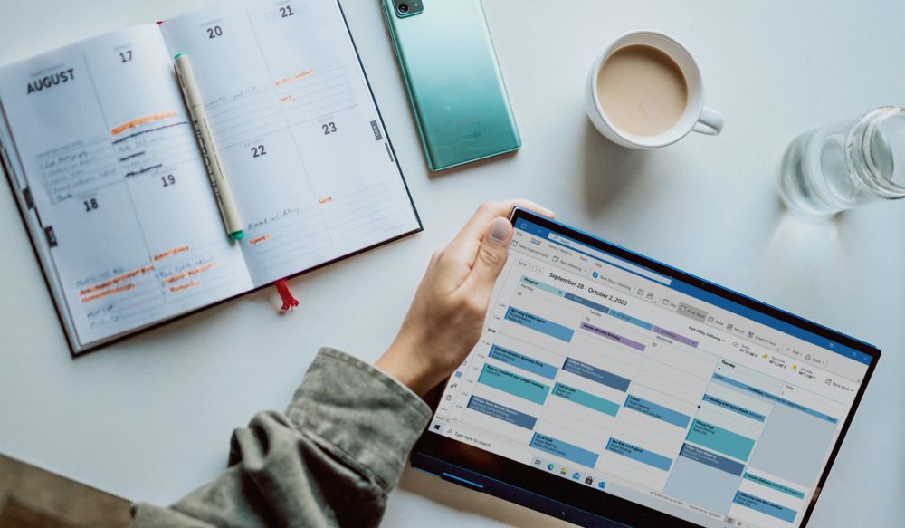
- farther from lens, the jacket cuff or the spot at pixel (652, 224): the spot at pixel (652, 224)
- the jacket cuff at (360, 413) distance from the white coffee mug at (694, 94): 36.6 centimeters
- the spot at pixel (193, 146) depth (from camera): 73.4 centimeters
